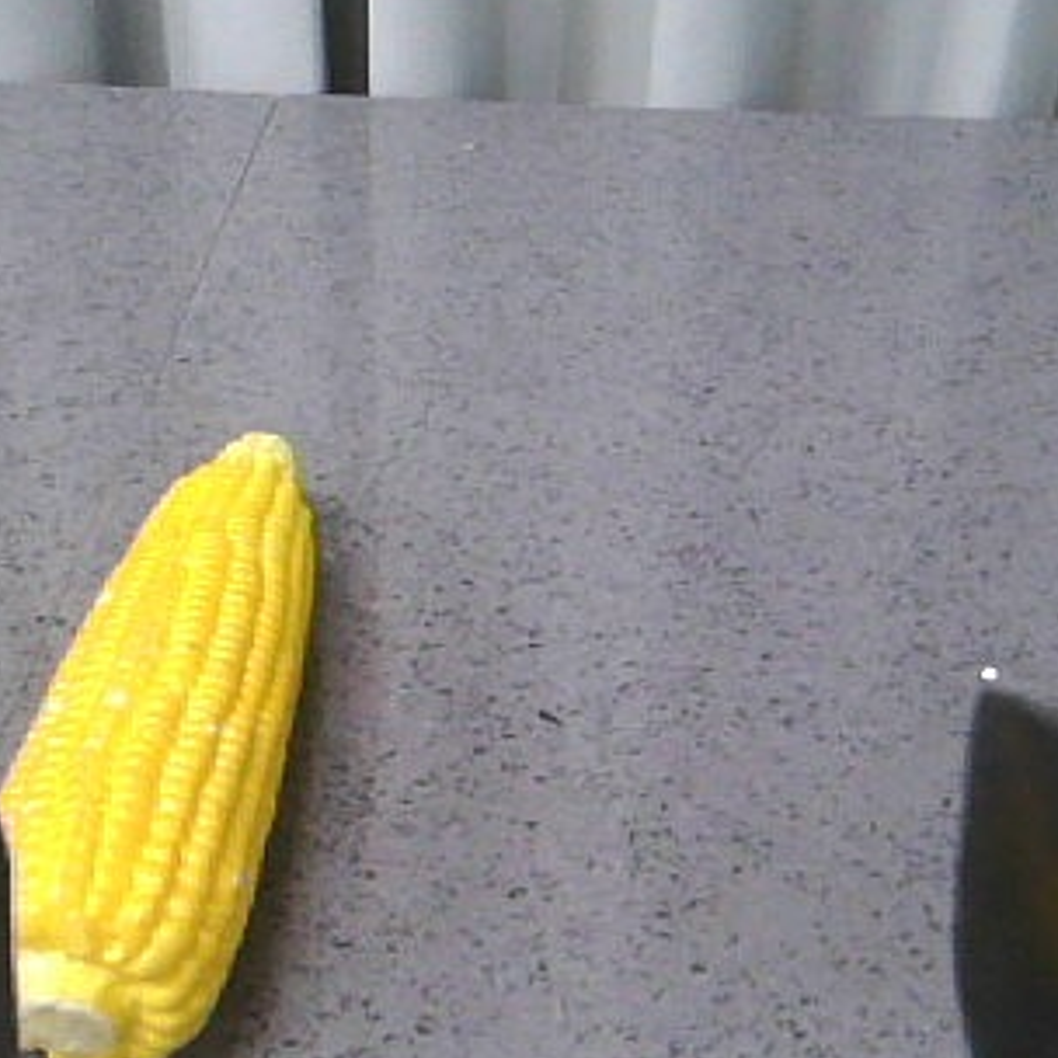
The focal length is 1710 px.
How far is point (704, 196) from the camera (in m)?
0.628
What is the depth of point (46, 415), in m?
0.500
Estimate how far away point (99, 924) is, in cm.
29.4
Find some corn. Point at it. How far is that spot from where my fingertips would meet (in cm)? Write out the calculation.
Where the fingertips would meet: at (506, 889), depth ≈ 11.7 cm
Corn: at (137, 805), depth ≈ 30.8 cm
Ahead = object depth - fingertip depth = 30.8 - 11.7 = 19.1 cm
Right of the fingertips ≈ -6.1 cm
Down from the fingertips ≈ 3.7 cm
Total distance = sqrt(ahead^2 + right^2 + down^2) = sqrt(19.1^2 + (-6.1)^2 + 3.7^2) = 20.4 cm
